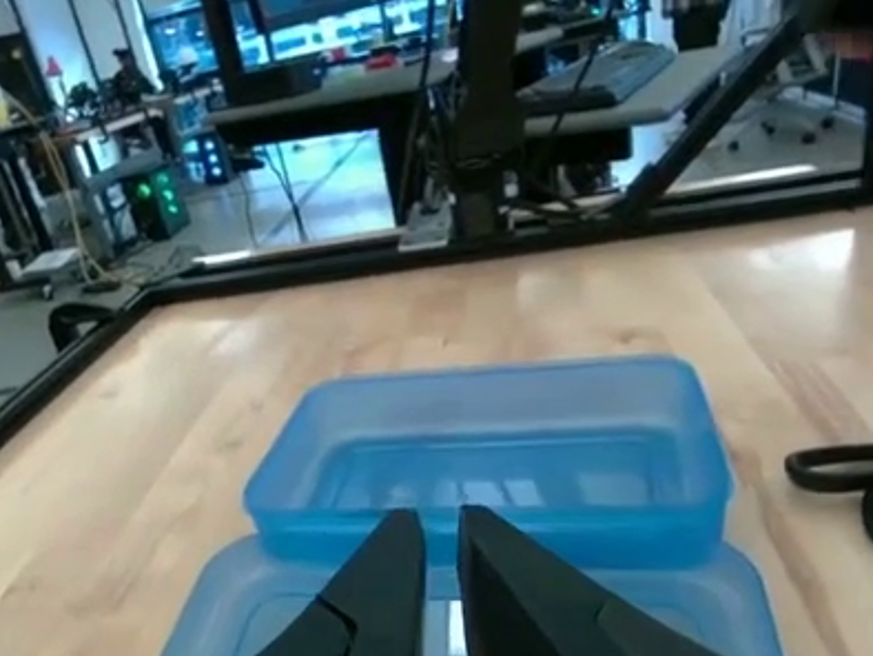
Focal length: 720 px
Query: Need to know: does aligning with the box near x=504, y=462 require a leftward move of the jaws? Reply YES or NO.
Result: NO
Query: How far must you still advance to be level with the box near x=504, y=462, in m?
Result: 0.27
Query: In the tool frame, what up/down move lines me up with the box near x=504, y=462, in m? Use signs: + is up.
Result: -0.11
